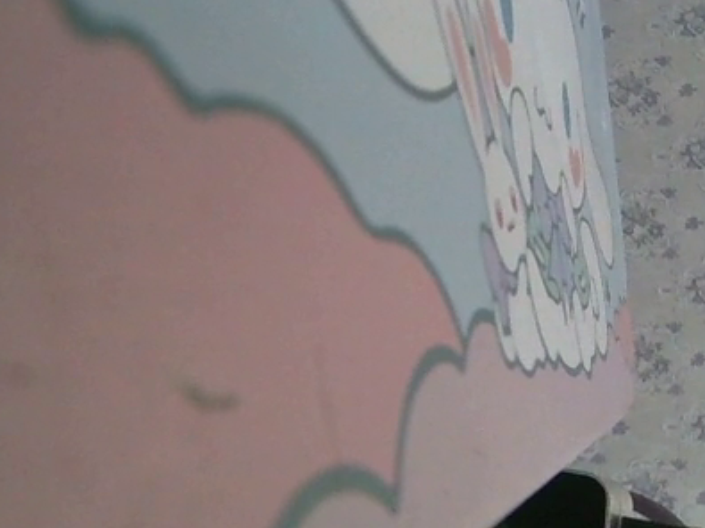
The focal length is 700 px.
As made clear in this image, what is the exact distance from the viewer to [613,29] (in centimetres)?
63.5

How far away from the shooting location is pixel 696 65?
0.621 meters

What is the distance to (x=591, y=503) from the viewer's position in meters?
0.186

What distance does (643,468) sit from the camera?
60.2 centimetres

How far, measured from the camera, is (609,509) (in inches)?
7.22

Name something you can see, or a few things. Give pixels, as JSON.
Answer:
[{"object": "box lid", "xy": [188, 243]}]

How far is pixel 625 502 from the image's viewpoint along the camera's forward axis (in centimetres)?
18.9
